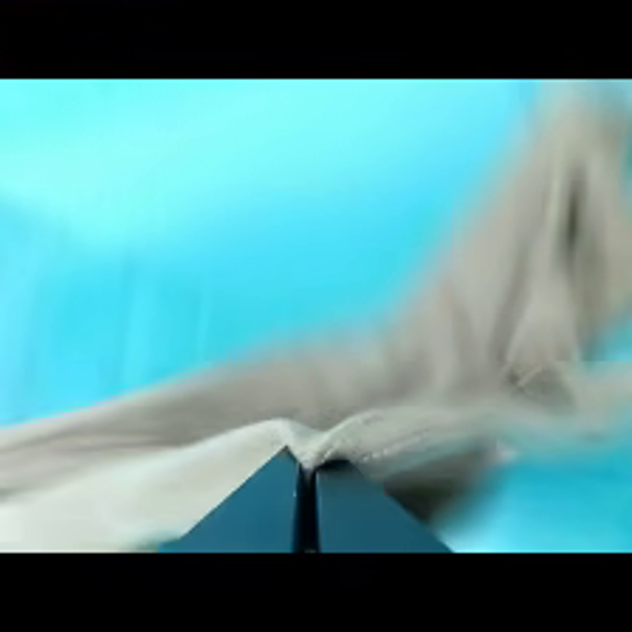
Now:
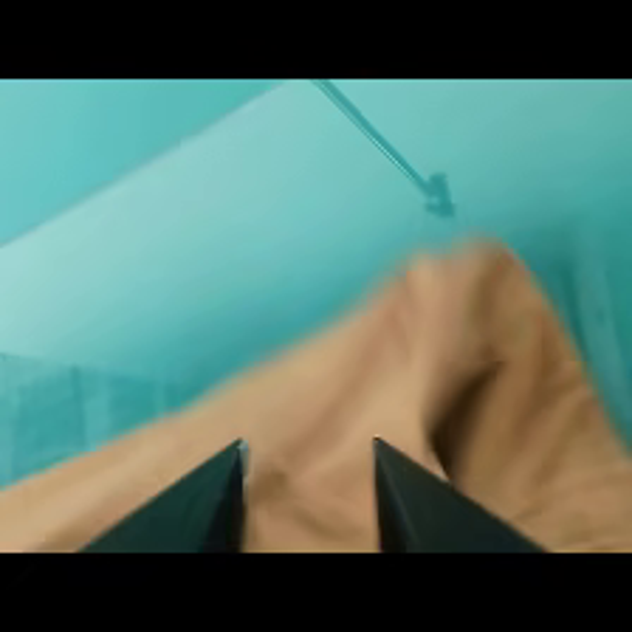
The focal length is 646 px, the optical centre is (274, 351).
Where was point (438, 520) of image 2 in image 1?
on the gripper
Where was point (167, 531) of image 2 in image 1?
on the gripper
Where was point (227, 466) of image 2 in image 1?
on the gripper
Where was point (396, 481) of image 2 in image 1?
on the gripper
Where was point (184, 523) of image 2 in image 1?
on the gripper
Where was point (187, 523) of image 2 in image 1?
on the gripper
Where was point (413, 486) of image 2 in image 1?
on the gripper
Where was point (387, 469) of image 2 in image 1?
on the gripper
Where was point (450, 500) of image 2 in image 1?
on the gripper
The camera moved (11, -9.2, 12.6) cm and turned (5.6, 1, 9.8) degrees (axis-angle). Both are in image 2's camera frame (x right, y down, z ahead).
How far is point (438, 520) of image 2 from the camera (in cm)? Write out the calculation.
Match in image 1: it moves with the camera, so can't triangulate
Depth ≈ 13.8 cm
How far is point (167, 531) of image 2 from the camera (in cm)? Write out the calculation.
Match in image 1: it moves with the camera, so can't triangulate
Depth ≈ 13.5 cm
